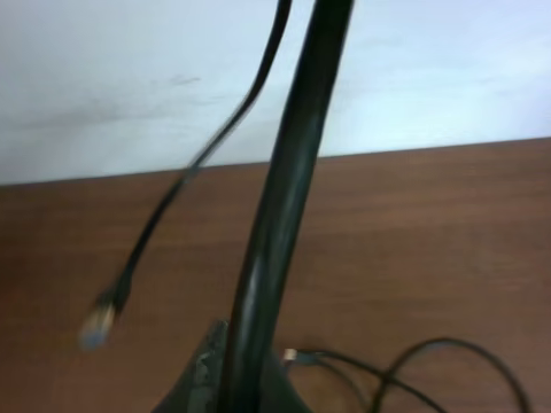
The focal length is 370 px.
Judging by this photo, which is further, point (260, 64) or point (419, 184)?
point (419, 184)

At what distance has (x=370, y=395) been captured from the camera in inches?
16.76

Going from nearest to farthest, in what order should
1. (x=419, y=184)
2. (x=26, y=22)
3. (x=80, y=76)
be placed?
(x=26, y=22)
(x=80, y=76)
(x=419, y=184)

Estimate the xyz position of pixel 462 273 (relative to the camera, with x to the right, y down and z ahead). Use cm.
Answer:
(24.4, 8.8, 51.1)

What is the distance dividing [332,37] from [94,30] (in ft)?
1.51

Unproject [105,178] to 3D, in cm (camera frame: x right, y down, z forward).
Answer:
(-29.7, -4.9, 62.5)

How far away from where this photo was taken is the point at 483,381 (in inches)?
17.08

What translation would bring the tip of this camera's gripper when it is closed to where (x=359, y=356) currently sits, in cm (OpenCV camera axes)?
(10.8, 14.4, 35.6)

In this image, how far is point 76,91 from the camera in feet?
1.60

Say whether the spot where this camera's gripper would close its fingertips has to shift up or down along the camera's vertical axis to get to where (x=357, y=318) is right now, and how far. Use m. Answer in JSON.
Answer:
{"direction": "down", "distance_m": 0.107}

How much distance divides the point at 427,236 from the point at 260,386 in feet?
1.74

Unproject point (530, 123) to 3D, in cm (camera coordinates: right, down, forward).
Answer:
(40.1, -13.2, 62.1)

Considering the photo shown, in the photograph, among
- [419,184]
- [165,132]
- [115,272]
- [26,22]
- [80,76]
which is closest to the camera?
[26,22]

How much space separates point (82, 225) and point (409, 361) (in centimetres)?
50.3

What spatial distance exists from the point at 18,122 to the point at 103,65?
17.7cm

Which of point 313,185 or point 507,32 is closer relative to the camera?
point 507,32

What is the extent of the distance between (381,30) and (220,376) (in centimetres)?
49.2

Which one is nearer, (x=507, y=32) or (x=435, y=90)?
(x=507, y=32)

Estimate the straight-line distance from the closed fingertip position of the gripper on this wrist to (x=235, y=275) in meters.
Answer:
0.43

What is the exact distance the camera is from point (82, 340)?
46.3 cm

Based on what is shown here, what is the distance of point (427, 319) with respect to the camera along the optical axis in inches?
18.71

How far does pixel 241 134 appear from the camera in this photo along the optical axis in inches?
22.91

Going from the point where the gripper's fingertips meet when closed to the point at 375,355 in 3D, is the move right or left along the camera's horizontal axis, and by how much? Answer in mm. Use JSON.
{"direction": "right", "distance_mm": 127}

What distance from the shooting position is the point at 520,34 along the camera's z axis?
49.2 centimetres

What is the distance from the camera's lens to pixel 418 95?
1.817ft

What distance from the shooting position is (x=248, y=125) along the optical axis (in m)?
0.57

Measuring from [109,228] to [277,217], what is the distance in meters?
0.57
